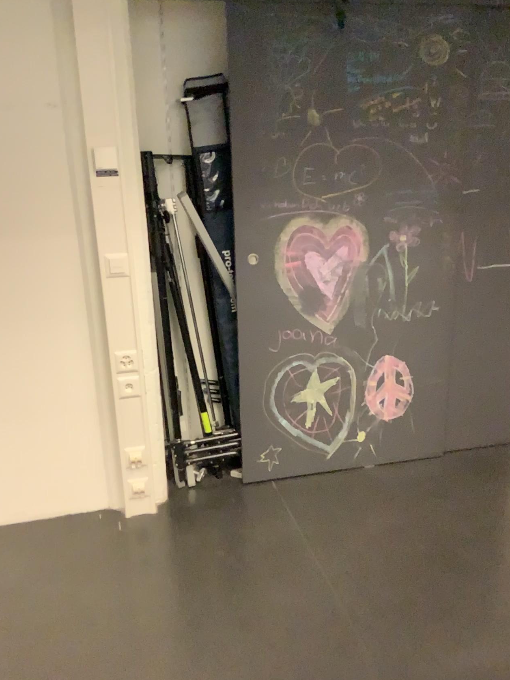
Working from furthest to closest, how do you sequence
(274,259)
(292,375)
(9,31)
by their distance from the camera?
(292,375) → (274,259) → (9,31)

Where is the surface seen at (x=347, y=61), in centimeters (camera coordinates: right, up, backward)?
(36, 110, -257)

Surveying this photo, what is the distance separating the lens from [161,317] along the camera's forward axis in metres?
2.97

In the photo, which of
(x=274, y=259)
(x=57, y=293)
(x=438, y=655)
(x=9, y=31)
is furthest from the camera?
(x=274, y=259)

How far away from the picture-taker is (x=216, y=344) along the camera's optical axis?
2.96 m

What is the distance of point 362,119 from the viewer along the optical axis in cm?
265

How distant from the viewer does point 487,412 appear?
10.7ft

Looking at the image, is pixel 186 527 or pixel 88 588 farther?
pixel 186 527

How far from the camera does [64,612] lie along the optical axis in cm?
218

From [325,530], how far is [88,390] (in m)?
1.13

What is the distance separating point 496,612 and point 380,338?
125 cm

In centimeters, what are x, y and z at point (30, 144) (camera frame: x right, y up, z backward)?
(-82, 71, -236)

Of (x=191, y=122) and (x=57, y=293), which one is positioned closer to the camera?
(x=57, y=293)

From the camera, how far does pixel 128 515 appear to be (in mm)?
2756

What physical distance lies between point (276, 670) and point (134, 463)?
108 cm

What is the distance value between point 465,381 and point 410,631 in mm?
1426

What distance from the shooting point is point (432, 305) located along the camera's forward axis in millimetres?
2969

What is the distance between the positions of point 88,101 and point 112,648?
1879 mm

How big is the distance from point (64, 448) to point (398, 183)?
71.4 inches

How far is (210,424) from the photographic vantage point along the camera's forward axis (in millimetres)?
3124

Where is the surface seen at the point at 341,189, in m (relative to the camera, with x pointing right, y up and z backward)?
(0.36, 0.63, -2.71)

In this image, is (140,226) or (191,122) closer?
(140,226)

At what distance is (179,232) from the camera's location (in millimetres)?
2904
